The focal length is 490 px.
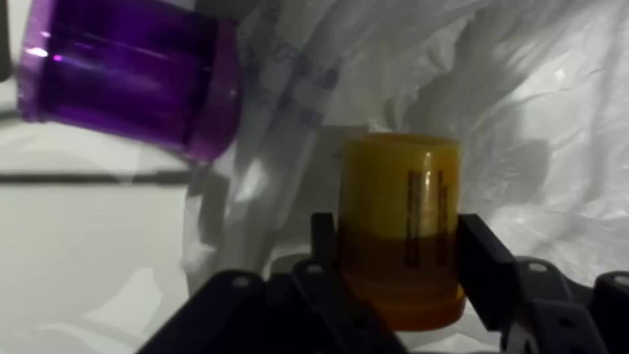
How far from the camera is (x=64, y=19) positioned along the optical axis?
125 mm

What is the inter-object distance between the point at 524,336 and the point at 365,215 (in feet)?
0.201

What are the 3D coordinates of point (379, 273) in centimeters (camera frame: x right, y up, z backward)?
(2.0, -3.0, -15.0)

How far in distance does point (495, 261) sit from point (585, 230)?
0.127 metres

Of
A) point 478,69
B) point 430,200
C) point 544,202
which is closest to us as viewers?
point 430,200

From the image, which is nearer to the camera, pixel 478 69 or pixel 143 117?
pixel 143 117

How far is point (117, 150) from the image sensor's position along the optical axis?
0.616 feet

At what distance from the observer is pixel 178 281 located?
0.231 meters

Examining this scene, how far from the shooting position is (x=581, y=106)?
20.9 cm

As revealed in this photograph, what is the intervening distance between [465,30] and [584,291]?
0.342 ft

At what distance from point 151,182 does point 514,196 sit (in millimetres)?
158

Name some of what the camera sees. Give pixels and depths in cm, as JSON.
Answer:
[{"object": "yellow tub", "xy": [398, 191], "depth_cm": 14.9}]

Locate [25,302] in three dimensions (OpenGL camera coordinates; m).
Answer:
(-0.129, -0.056, -0.219)

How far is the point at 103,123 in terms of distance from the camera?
0.455 feet

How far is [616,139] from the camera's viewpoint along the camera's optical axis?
0.219m

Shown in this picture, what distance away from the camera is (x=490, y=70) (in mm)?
195

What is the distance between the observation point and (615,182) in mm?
227

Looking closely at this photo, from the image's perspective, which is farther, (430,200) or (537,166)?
(537,166)
